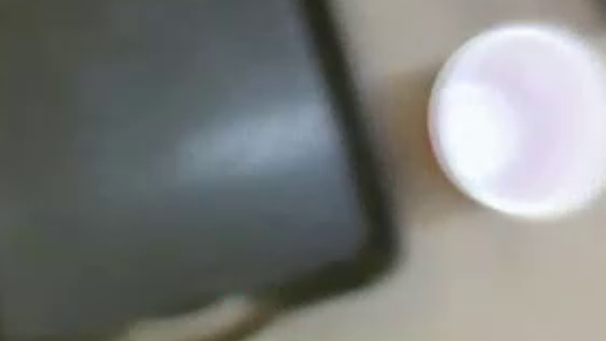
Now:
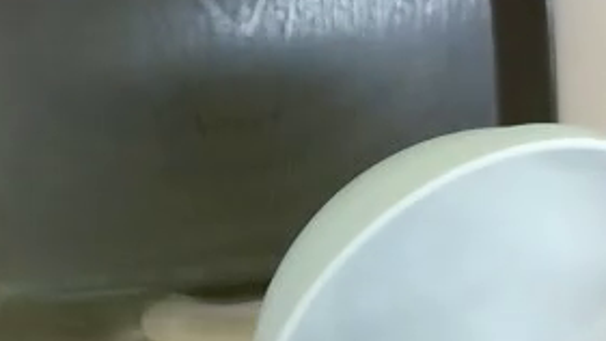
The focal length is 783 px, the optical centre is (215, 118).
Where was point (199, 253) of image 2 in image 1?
[158, 285]
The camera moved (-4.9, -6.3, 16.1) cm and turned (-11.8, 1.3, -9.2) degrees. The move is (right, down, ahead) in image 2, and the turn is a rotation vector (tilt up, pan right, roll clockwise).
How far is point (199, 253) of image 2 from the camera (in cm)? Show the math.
Match in image 1: (158, 285)
Lens distortion: small
With the camera's turn undone = (158, 285) rotated by (11.8, -1.3, 9.2) degrees = (129, 110)
Disparity in y = 110 - 253 = -143 px
Pixels from centre = 110 - 118 = -8 px
Depth = (focal length * move down - pixels from centre * move ahead) / disparity = (783 * (-6.3) - (-8) * 16.1) / (-143) = (-4932.9 - (-128.8)) / (-143) = -4804.1 / (-143) = 33.6 cm
